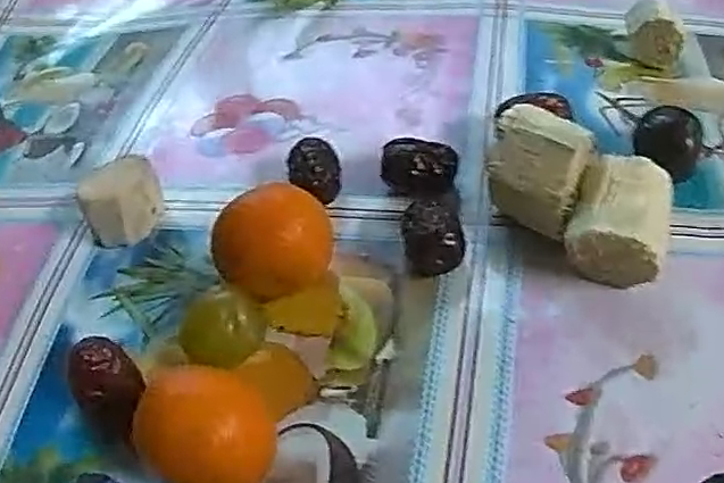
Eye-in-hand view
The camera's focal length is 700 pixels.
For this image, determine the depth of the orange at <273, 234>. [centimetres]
18.3 centimetres
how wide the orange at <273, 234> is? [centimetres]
3.5 centimetres
